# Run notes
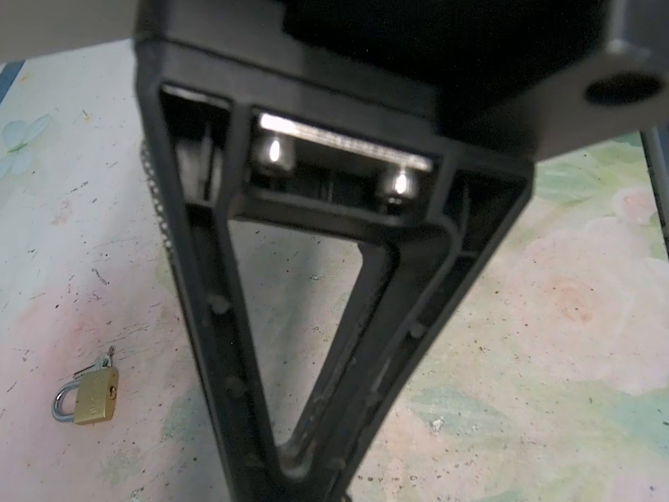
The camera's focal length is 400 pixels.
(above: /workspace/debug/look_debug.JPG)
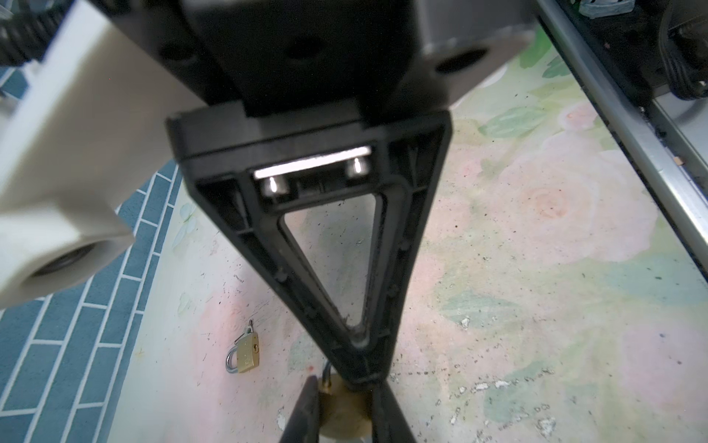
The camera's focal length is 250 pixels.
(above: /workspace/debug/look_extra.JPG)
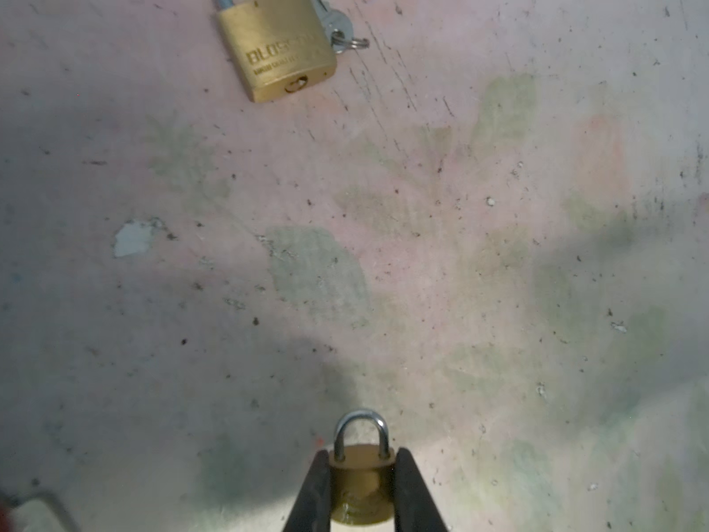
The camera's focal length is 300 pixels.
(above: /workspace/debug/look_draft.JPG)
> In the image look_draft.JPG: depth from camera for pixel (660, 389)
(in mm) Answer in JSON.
{"answer_mm": 160}
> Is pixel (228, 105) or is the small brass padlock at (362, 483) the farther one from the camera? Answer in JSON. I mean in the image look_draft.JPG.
{"answer": "pixel (228, 105)"}
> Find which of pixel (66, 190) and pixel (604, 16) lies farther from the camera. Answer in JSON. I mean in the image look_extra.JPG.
{"answer": "pixel (604, 16)"}
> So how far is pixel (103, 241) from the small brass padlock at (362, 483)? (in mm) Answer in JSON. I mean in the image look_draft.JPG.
{"answer_mm": 109}
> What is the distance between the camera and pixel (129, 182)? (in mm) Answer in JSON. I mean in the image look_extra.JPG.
{"answer_mm": 81}
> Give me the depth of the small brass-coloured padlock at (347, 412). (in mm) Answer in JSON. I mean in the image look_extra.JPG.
{"answer_mm": 74}
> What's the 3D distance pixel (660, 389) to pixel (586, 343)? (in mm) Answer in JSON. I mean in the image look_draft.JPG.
{"answer_mm": 61}
